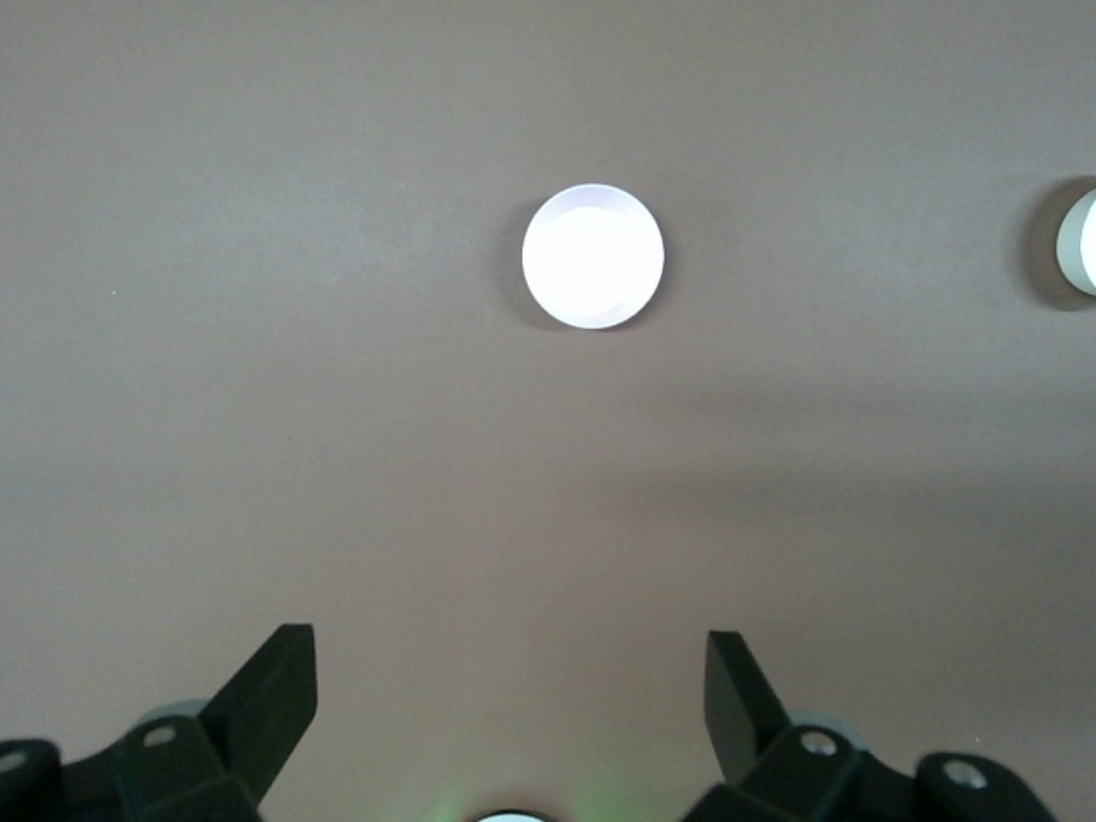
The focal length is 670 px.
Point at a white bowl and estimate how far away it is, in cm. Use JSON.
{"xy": [591, 252], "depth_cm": 60.0}
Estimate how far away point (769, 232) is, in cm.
60.4
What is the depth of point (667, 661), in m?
0.672
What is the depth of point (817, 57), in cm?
57.8
